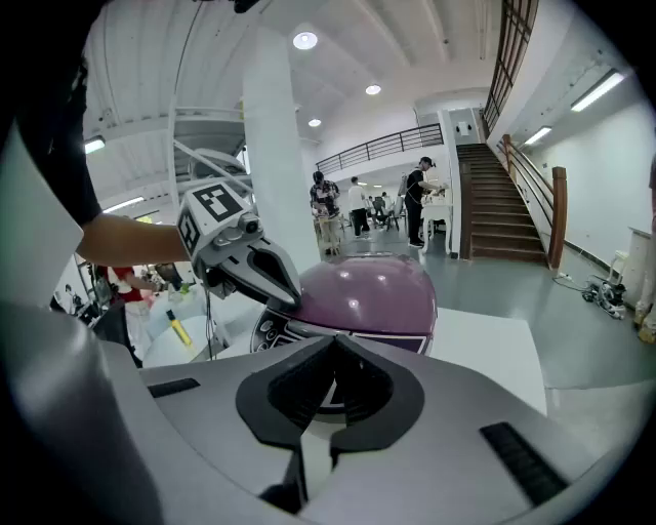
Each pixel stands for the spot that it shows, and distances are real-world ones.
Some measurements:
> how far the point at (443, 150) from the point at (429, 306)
21.5 ft
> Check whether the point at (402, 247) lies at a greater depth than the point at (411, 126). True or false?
false
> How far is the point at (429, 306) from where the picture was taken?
0.6 ft
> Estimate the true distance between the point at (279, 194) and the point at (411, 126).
22.7 ft
